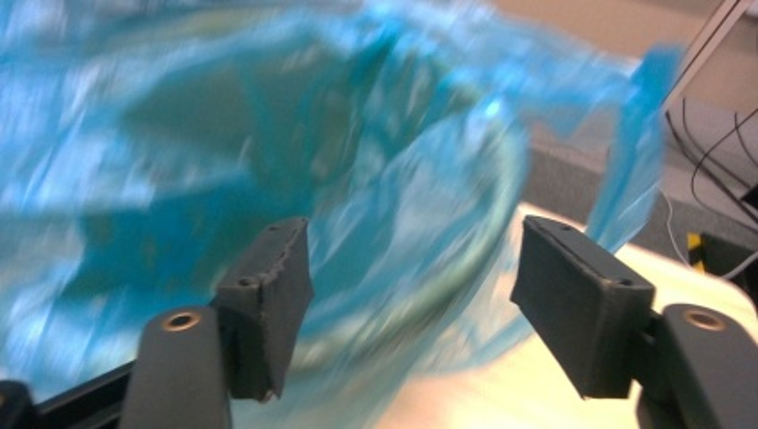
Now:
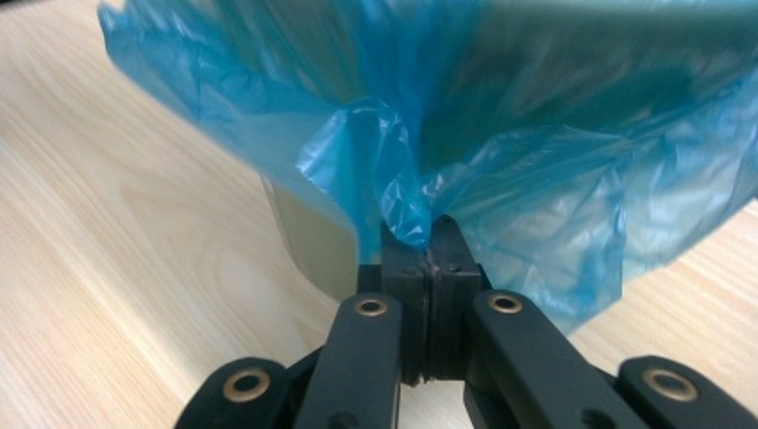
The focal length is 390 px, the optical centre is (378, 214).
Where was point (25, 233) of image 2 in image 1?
out of view
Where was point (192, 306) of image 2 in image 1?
out of view
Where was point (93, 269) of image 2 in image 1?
out of view
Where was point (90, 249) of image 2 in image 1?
out of view
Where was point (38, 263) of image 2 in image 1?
out of view
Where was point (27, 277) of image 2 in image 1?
out of view
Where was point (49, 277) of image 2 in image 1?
out of view
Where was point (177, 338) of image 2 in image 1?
out of view
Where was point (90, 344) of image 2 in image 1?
out of view
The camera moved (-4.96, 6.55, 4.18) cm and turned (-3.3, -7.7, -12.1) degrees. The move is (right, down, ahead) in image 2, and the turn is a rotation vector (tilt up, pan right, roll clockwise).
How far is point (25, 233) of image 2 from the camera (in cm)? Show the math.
Match in image 1: out of view, so can't triangulate
Estimated depth ≈ 24.2 cm
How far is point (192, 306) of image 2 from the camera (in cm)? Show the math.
Match in image 1: out of view, so can't triangulate
Estimated depth ≈ 22.7 cm
